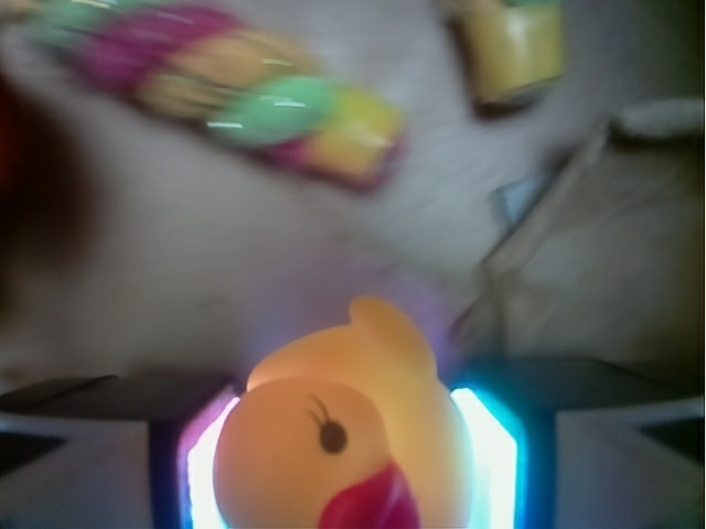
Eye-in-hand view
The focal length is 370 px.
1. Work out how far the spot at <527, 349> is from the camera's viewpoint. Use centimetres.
Maybe 7.5 cm.
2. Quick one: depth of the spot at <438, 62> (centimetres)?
The spot at <438, 62> sits about 6.8 cm away.
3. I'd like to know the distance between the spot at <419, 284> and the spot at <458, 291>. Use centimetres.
Roughly 0.8 cm in a straight line.
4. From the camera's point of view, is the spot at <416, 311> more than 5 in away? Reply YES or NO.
NO.
